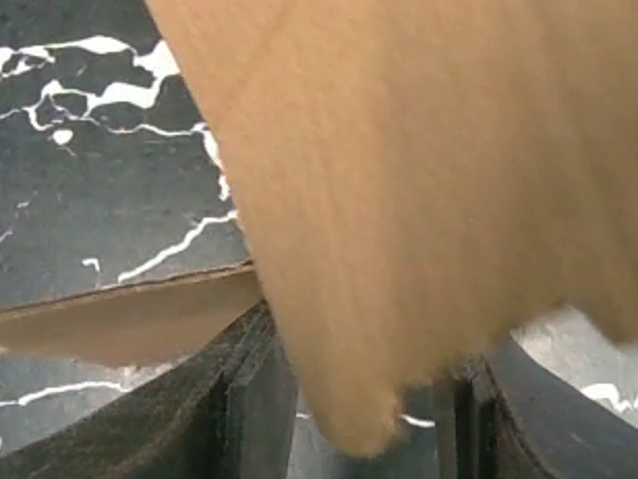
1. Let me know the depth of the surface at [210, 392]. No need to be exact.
Its depth is about 9 cm.
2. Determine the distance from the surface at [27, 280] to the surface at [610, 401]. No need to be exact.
Straight line: 15 cm.
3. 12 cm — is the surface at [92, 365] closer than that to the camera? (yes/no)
No
